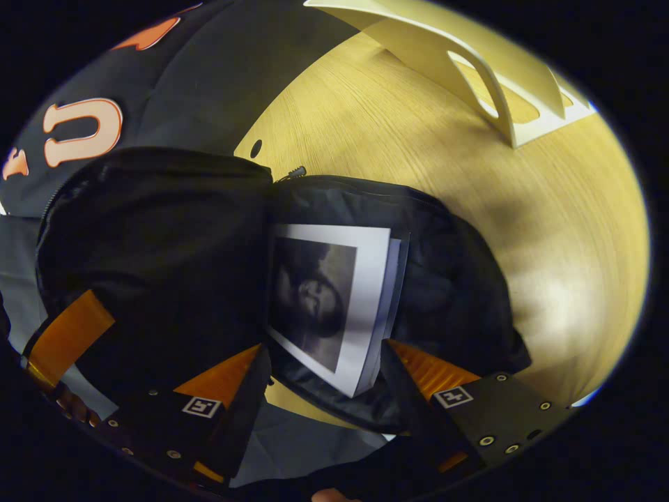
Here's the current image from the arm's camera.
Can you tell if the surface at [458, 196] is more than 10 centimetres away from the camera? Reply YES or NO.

YES

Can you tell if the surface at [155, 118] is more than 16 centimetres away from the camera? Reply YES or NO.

YES

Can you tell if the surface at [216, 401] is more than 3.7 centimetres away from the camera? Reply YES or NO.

YES

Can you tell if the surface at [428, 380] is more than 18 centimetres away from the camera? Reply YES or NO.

NO

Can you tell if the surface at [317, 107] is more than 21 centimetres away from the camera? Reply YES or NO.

YES

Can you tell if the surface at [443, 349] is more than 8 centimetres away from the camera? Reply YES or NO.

YES

